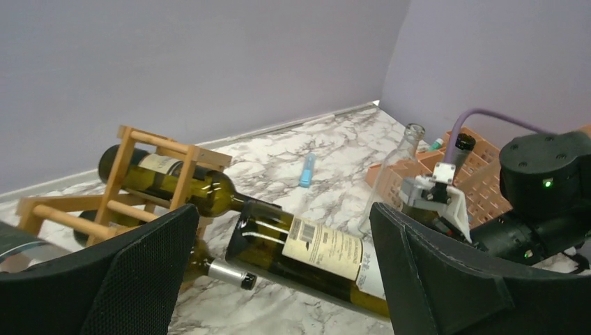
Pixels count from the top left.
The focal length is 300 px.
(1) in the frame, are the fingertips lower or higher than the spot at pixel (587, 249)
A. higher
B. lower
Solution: A
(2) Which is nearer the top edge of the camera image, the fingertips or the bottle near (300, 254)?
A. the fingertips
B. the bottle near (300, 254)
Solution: A
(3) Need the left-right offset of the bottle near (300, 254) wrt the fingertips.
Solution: right by 10 millimeters
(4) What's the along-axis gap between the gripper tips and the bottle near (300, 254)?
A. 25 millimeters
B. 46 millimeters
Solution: B
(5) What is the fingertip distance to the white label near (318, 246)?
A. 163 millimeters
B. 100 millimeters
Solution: A
